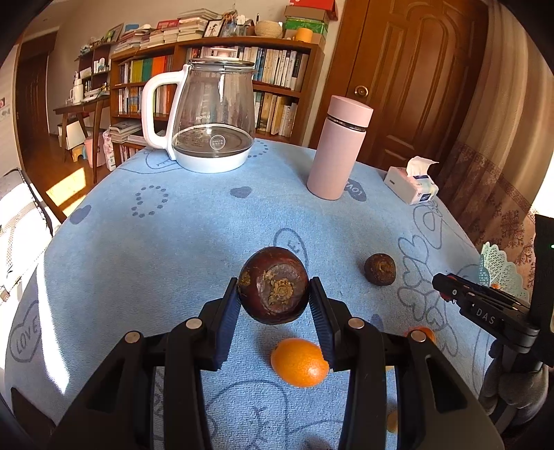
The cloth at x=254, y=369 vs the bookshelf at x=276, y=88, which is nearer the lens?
The cloth
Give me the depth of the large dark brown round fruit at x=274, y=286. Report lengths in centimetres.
Approximately 10.4 cm
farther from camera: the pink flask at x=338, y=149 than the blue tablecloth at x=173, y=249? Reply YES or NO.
YES
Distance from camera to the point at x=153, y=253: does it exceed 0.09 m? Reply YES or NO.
YES
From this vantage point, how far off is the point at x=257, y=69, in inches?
Approximately 34.1 in
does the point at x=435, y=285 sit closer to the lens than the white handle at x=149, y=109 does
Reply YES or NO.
YES
